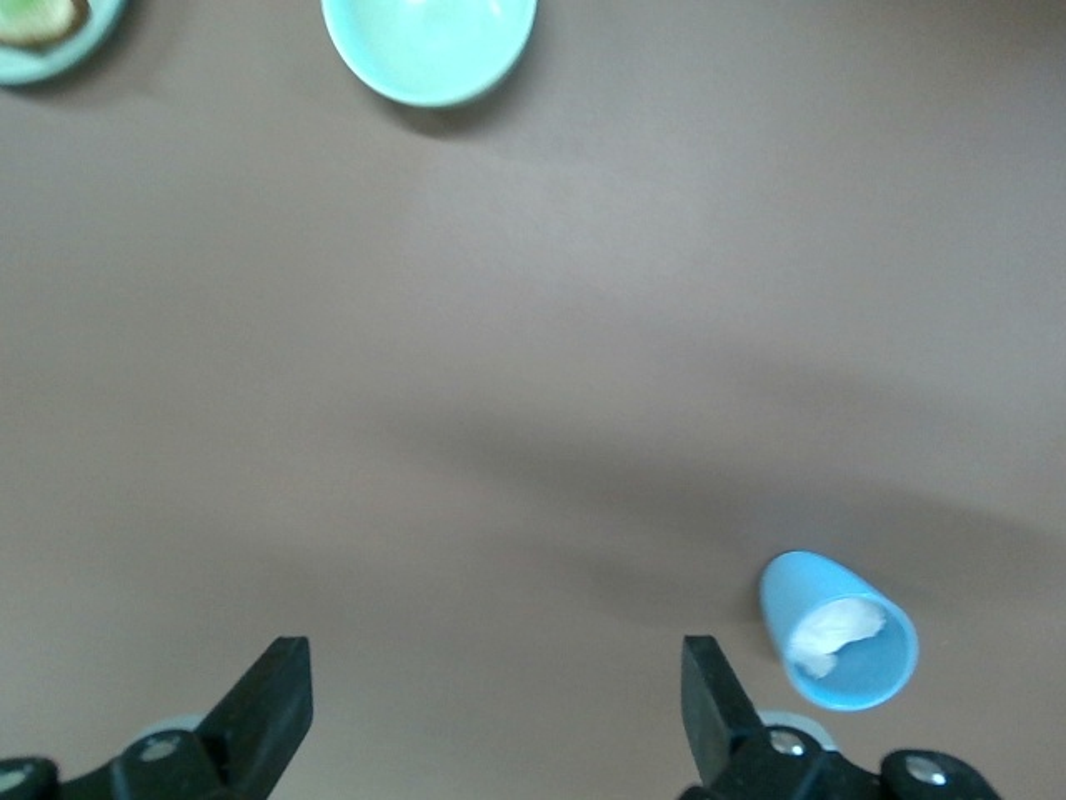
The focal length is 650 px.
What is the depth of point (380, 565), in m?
0.512
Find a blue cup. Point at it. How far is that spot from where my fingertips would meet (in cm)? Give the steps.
Where the fingertips would meet: at (497, 651), depth ~ 16.4 cm
Blue cup: at (875, 665), depth ~ 42.9 cm
Ahead = object depth - fingertip depth = 42.9 - 16.4 = 26.5 cm
Right of the fingertips ~ 23.6 cm
Down from the fingertips ~ 11.1 cm
Distance = sqrt(ahead**2 + right**2 + down**2) = sqrt(26.5**2 + 23.6**2 + 11.1**2) = 37.2 cm
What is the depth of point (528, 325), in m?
0.475
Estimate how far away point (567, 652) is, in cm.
51.5
